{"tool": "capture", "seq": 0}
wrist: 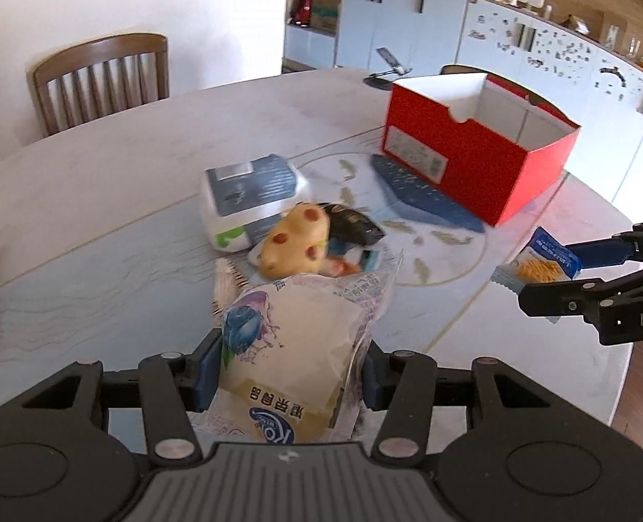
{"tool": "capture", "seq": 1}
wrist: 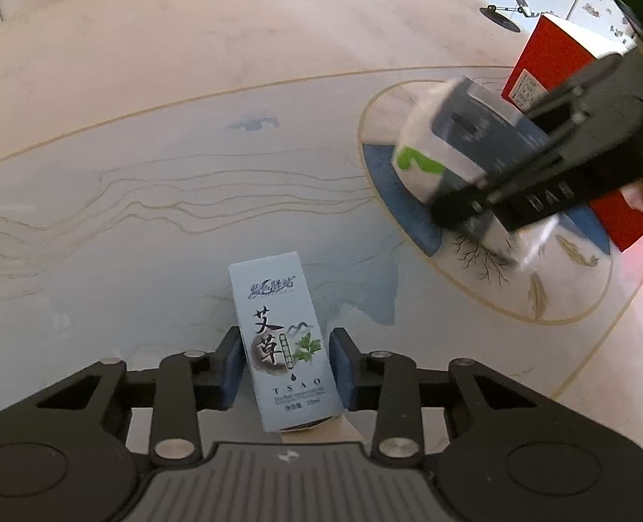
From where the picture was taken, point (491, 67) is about 0.386 m away.
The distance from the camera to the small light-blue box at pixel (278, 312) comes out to 0.143 m.
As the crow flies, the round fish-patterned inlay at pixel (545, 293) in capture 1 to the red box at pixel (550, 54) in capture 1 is 0.226 m.
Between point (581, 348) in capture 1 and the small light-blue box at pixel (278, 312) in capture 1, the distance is 0.205 m.
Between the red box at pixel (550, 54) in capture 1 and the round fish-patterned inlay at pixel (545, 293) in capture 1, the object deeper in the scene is the red box.
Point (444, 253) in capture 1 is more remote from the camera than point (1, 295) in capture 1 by 0.072 m.
